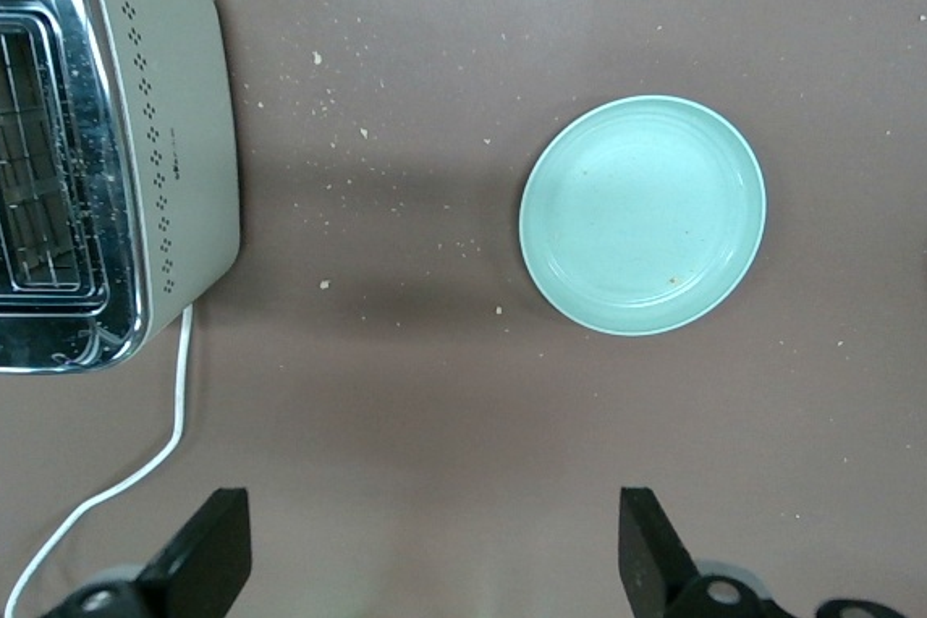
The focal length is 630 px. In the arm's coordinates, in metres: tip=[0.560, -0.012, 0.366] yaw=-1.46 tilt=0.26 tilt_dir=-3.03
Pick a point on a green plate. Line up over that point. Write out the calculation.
Green plate: pixel (644, 199)
Going straight down, the gripper lands at: (461, 186)
Error right in the image ≈ 0.151 m
Error up in the image ≈ -0.013 m
Image right, in the arm's axes = (cos(yaw), sin(yaw)) = (cos(-1.46), sin(-1.46)) = (0.111, -0.994)
Image up, in the arm's axes = (-sin(yaw), cos(yaw)) = (0.994, 0.111)
Move = error right × image right + error up × image up = 0.151 × (0.111, -0.994) + (-0.013) × (0.994, 0.111) = (0.004, -0.152) m
Target = tip + move = (0.560, -0.012) + (0.004, -0.152) = (0.564, -0.164) m
Distance to move = √(0.004² + (-0.152)²) = 0.152 m
Lined up before moving (within 0.02 m)? 0.152 ≥ 0.02, so no
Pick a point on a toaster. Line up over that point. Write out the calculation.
Toaster: pixel (99, 220)
Going straight down, the gripper lands at: (461, 186)
Error right in the image ≈ -0.190 m
Error up in the image ≈ 0.027 m, after correcting for the viewing angle (in raw pixels, the point is below the landing spot)
Image right, in the arm's axes = (cos(yaw), sin(yaw)) = (cos(-1.46), sin(-1.46)) = (0.111, -0.994)
Image up, in the arm's axes = (-sin(yaw), cos(yaw)) = (0.994, 0.111)
Move = error right × image right + error up × image up = -0.190 × (0.111, -0.994) + 0.027 × (0.994, 0.111) = (0.006, 0.192) m
Target = tip + move = (0.560, -0.012) + (0.006, 0.192) = (0.566, 0.180) m
Distance to move = √(0.006² + 0.192²) = 0.192 m
Lined up before moving (within 0.02 m)? 0.192 ≥ 0.02, so no
